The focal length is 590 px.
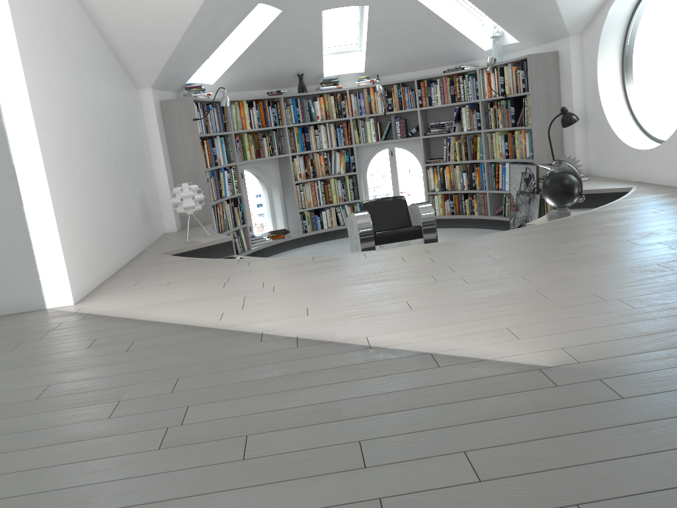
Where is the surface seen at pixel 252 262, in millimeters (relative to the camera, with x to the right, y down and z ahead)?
(-604, 185, 4100)

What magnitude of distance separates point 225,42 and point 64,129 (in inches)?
142

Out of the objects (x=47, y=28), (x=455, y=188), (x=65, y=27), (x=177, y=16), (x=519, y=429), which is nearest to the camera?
(x=519, y=429)

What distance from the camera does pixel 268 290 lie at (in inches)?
130

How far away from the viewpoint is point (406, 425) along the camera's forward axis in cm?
166

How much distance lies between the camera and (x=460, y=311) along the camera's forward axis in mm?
2552

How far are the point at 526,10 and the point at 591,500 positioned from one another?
5717mm

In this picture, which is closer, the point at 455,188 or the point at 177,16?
the point at 177,16

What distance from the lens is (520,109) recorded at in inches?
274

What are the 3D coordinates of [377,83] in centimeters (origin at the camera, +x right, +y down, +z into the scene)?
(52, -200, 768)

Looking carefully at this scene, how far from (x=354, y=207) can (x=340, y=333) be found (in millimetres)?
6042

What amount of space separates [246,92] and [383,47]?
6.22ft

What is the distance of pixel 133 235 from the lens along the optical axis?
4984mm

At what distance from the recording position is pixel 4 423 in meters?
2.01

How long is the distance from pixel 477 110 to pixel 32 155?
5503 millimetres

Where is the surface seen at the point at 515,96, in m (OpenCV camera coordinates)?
(2.18, -1.72, 7.23)

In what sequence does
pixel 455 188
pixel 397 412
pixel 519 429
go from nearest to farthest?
pixel 519 429
pixel 397 412
pixel 455 188

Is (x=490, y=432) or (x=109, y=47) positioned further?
(x=109, y=47)

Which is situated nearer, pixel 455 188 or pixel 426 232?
pixel 426 232

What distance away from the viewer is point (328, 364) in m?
2.16

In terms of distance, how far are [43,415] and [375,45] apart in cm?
662

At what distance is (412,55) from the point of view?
25.7ft

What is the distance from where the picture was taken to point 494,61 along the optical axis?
6.74 m
